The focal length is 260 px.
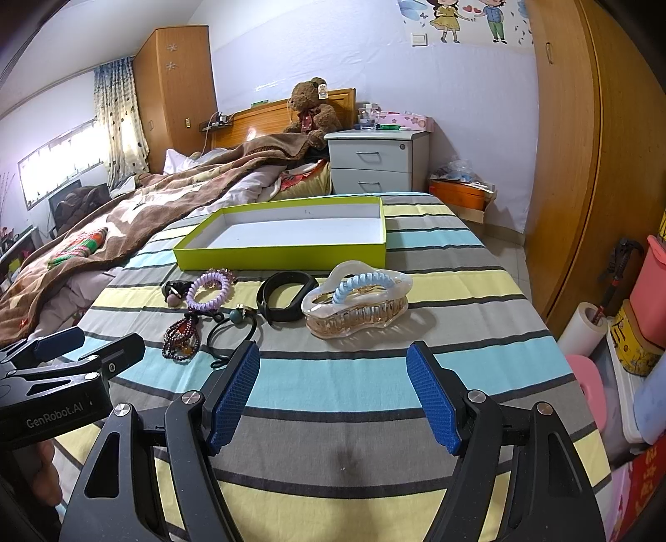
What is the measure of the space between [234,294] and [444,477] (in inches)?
9.84

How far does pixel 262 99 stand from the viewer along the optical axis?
1.587 m

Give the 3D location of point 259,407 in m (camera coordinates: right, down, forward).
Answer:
(-0.049, 0.088, 0.156)

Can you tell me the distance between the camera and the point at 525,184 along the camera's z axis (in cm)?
102.4

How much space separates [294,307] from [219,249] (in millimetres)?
133

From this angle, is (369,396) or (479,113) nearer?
(369,396)

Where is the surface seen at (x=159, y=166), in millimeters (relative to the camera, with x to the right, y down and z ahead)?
(-1693, -1115, 1932)

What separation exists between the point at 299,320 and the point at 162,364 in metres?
0.136

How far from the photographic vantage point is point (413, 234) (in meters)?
0.333

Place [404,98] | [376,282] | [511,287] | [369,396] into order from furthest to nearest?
[404,98] > [511,287] > [376,282] > [369,396]

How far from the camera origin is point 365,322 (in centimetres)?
20.3

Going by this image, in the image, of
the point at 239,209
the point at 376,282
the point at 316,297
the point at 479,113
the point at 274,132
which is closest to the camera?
the point at 376,282

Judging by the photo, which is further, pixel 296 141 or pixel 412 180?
pixel 296 141

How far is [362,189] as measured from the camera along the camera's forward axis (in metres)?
1.100

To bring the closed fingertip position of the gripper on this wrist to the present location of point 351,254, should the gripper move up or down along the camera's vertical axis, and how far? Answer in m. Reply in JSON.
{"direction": "up", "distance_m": 0.063}

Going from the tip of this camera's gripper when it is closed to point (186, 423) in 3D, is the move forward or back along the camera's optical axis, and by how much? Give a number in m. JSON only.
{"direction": "back", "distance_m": 0.069}

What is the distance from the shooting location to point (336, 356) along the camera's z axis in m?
0.189

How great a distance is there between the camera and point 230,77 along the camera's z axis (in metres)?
1.587

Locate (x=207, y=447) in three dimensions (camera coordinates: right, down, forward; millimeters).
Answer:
(-37, 51, 58)

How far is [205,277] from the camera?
0.881ft

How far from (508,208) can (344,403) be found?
4.897ft

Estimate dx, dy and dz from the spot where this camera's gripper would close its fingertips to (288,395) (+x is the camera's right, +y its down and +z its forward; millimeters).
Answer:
(-31, 43, 35)

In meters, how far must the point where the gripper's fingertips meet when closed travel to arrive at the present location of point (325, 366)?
0.059

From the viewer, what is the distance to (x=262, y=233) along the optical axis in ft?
1.226

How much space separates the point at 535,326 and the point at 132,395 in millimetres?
366

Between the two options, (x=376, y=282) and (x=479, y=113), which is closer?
(x=376, y=282)

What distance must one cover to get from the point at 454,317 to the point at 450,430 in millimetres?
159
